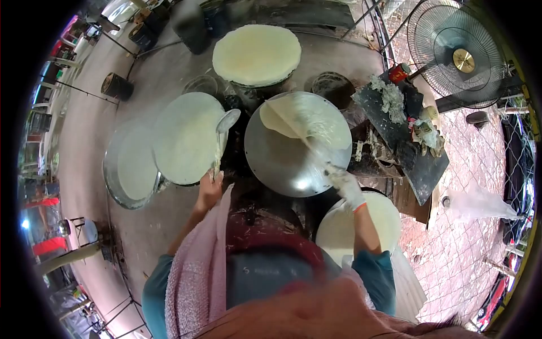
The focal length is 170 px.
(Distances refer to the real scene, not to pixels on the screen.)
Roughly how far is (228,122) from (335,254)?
594mm

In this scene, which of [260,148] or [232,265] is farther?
[260,148]

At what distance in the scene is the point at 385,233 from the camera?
64.7 cm

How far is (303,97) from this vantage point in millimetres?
587

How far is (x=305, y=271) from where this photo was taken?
0.253 meters

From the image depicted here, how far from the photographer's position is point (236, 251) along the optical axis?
0.268 metres

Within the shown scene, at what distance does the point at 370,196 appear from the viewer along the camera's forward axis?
60.0 centimetres

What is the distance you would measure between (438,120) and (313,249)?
1.368 m

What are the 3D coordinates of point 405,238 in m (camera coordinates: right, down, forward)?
(1.334, 0.639, 1.495)

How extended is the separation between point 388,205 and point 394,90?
1.584ft

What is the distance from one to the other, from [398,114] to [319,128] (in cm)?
36.4

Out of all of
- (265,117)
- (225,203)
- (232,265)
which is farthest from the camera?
(265,117)

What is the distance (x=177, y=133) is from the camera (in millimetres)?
579

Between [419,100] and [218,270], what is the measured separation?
0.914 metres

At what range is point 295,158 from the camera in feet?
1.967

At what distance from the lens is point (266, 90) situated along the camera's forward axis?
0.713 metres

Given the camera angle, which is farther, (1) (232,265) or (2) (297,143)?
(2) (297,143)

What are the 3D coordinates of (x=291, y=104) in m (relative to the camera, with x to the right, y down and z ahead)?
(0.026, -0.273, 0.581)

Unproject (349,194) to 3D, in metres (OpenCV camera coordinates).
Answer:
(0.199, 0.042, 0.498)

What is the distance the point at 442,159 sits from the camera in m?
0.625

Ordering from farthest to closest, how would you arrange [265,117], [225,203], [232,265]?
[265,117]
[225,203]
[232,265]

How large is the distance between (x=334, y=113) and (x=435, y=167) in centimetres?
60.8

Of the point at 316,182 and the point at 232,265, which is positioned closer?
the point at 232,265
